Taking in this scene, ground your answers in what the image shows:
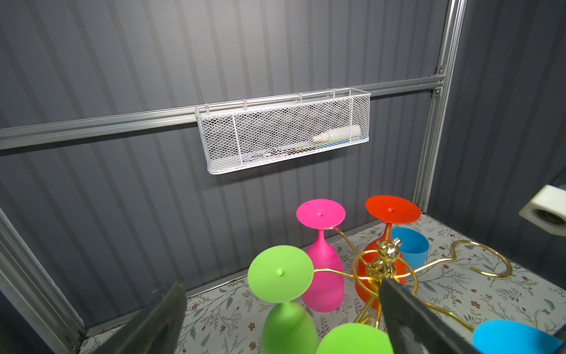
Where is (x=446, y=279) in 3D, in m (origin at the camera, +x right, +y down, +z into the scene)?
(0.432, 0.254, 0.525)

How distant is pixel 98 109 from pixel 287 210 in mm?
509

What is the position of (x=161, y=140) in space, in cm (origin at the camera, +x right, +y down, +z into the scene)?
(-27.9, -7.8, 45.4)

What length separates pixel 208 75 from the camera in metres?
0.443

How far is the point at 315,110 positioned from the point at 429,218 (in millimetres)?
637

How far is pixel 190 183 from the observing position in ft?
1.667

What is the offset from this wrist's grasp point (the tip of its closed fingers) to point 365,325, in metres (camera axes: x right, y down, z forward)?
(0.070, 0.066, 0.073)

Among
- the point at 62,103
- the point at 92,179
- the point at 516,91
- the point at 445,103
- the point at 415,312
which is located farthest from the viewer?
the point at 445,103

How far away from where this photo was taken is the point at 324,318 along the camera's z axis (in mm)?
477

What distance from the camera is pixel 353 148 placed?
0.650 meters

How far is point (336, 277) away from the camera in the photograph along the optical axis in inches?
13.23

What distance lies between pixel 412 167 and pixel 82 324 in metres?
1.145

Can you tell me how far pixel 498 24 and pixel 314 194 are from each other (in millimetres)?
653

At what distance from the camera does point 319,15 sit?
1.574 ft

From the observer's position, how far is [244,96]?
0.483m

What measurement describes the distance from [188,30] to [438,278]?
821 millimetres

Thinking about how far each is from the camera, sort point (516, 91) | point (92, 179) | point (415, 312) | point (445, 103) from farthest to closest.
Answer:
1. point (445, 103)
2. point (516, 91)
3. point (92, 179)
4. point (415, 312)

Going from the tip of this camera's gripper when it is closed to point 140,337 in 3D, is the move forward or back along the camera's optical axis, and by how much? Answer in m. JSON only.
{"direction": "back", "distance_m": 0.029}

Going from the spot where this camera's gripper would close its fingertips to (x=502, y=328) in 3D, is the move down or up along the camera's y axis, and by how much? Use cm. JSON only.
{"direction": "down", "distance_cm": 6.1}

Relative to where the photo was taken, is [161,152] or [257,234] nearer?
[161,152]

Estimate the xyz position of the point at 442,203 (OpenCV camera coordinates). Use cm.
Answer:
(61.9, 9.4, 76.9)

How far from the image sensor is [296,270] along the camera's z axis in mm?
228

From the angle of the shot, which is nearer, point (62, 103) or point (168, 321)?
point (168, 321)

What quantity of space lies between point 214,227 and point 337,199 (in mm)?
417

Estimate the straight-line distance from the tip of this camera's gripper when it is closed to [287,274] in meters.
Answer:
0.141

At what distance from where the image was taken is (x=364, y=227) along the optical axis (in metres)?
0.739

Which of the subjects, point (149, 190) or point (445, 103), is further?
point (445, 103)
